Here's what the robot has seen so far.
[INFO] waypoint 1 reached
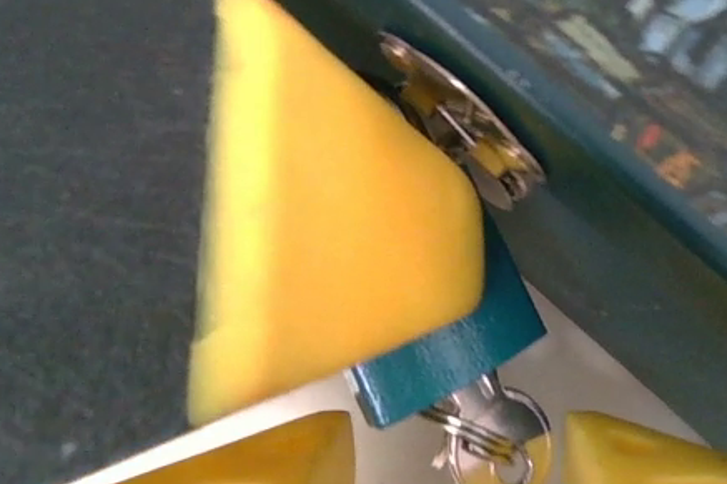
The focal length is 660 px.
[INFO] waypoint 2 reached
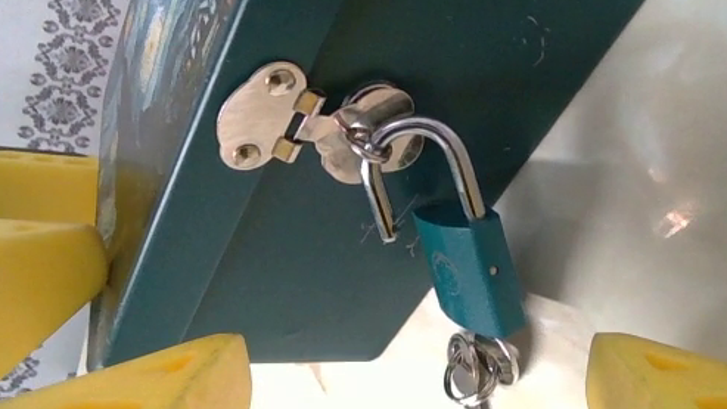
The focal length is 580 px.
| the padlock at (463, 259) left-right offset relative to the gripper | right: 0.9 cm |
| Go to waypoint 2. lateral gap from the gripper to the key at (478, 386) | right: 1.3 cm |
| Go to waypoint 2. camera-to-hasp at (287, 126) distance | 10.0 cm |
